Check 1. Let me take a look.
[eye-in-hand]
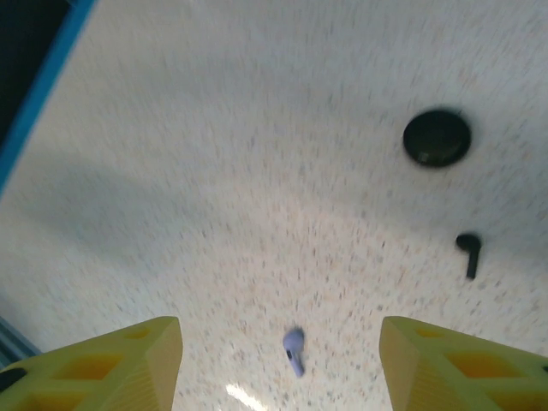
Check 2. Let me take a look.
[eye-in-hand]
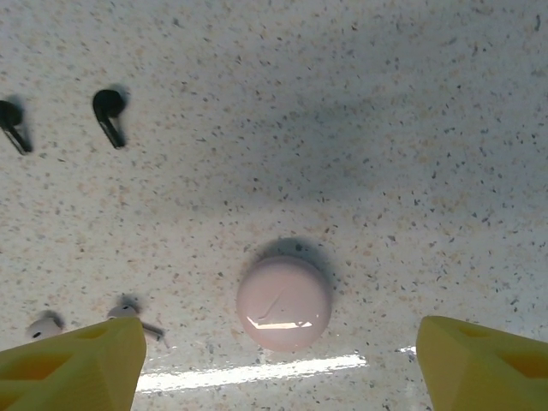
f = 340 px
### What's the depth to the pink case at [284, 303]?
17.0 cm

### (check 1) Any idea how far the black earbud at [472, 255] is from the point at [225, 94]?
28.8 cm

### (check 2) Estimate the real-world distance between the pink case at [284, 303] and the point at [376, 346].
5.8 cm

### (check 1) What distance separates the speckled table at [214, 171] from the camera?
35.0 cm

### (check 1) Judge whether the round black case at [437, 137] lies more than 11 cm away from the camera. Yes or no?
yes

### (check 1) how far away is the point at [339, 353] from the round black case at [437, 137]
18.0 cm

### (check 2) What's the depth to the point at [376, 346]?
18.1 cm

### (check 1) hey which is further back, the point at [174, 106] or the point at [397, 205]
the point at [174, 106]

